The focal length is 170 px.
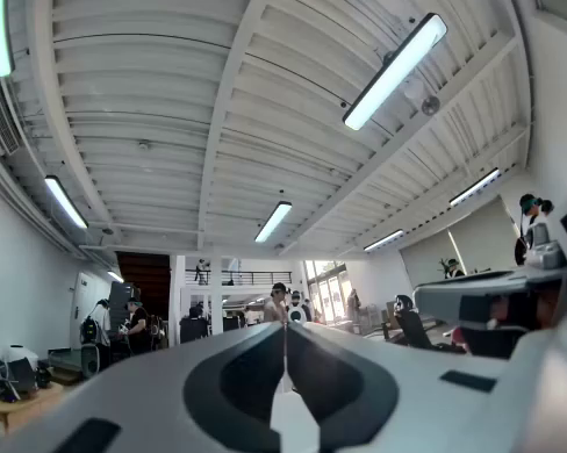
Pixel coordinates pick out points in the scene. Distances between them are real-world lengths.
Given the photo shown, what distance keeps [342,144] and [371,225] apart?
2694mm

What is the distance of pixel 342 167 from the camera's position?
2.265 meters

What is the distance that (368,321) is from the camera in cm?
493.5

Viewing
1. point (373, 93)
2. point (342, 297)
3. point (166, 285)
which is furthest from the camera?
point (342, 297)

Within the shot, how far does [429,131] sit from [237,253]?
412.8 centimetres

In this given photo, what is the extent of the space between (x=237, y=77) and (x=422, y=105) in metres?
1.646

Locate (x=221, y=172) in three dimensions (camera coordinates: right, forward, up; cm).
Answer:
(-77.0, 208.2, 67.7)

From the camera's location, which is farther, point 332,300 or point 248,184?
point 332,300

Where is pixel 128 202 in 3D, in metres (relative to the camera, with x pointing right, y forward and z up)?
(-2.347, 2.159, 0.392)

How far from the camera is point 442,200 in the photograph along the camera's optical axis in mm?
3291

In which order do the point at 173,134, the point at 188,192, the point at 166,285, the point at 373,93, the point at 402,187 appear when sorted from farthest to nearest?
the point at 166,285 → the point at 402,187 → the point at 188,192 → the point at 173,134 → the point at 373,93

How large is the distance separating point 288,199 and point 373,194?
152.5 cm

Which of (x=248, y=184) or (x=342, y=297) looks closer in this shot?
(x=248, y=184)

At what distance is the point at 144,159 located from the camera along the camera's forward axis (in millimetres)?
1658

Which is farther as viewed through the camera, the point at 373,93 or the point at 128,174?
the point at 128,174

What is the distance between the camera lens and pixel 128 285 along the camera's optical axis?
277.7cm

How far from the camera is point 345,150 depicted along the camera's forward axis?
2016mm

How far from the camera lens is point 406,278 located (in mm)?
4520

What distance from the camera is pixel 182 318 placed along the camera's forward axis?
3.030 m

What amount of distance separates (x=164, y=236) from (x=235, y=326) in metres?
2.466

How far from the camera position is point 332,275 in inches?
206.01

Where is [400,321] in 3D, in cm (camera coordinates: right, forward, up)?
(126.2, 152.5, -101.0)

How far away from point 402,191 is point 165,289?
5.557m
